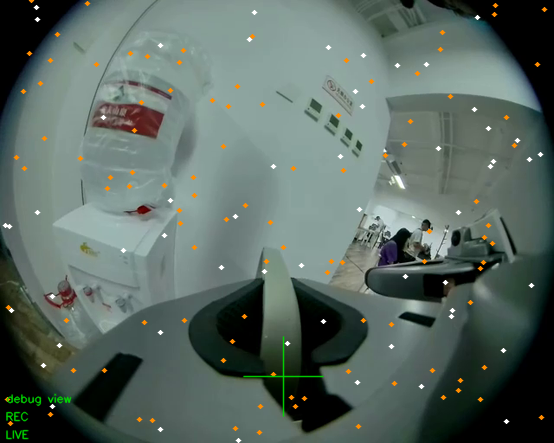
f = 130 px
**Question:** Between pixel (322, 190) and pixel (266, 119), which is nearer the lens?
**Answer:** pixel (266, 119)

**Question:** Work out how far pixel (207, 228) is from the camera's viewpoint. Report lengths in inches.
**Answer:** 18.9

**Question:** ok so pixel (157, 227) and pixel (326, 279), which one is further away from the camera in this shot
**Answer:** pixel (326, 279)

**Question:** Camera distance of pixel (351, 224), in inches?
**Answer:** 35.1

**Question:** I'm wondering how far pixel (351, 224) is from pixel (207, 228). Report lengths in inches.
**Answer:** 36.4

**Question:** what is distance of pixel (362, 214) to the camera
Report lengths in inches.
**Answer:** 36.5

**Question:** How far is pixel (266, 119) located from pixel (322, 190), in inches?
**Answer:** 16.9

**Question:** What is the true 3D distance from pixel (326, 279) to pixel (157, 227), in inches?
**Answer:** 46.8

